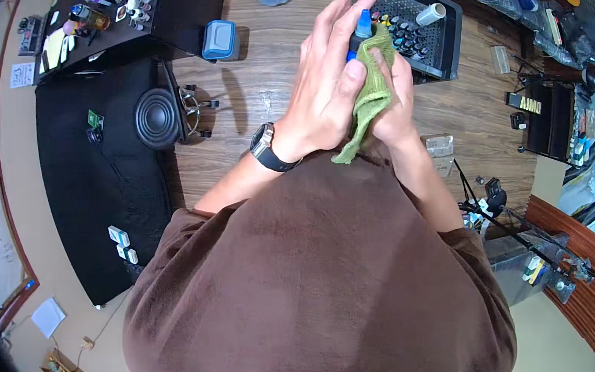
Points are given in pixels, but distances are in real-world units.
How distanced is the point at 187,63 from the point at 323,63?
4.656ft

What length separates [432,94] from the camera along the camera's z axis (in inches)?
51.14

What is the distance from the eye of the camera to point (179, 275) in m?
0.18

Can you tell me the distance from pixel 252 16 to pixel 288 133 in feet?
4.49

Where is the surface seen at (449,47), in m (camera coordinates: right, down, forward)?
(0.484, -0.444, 0.537)

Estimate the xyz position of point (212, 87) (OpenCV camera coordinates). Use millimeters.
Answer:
(-526, -586, 1274)

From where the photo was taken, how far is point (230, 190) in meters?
0.30

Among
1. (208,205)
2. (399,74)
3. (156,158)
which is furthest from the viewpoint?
(156,158)

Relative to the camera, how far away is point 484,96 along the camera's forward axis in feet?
4.28

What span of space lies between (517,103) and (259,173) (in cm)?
207.6

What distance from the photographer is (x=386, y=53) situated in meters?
0.17

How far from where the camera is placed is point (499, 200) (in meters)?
1.45

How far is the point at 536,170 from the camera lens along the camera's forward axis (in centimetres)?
134.4

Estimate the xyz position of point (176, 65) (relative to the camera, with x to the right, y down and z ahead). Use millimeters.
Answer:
(-803, -755, 1226)

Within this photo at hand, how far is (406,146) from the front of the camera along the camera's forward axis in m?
0.24

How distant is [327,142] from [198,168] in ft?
4.62

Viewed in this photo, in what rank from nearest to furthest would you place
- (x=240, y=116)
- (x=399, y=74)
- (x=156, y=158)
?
(x=399, y=74) → (x=156, y=158) → (x=240, y=116)

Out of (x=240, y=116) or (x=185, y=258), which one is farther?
(x=240, y=116)

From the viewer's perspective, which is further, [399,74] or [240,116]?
[240,116]

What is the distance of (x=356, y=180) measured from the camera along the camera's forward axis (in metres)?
0.32

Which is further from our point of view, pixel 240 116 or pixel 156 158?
pixel 240 116

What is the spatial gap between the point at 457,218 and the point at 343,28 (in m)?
0.33

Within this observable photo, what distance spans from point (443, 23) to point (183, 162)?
161.4 centimetres
